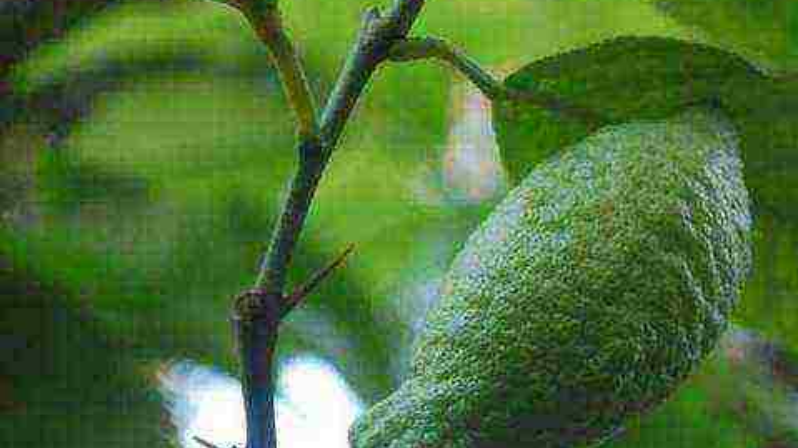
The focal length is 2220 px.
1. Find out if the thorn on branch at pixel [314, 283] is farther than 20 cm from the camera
Yes.
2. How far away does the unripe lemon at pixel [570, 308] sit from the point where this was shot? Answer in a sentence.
The distance from the camera to the unripe lemon at pixel [570, 308] is 30.5 cm.
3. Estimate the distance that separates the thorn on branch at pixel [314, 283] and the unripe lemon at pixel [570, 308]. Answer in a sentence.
As the crow flies, the thorn on branch at pixel [314, 283] to the unripe lemon at pixel [570, 308] is 3.6 cm.
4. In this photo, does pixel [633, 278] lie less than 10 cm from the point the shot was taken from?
No.
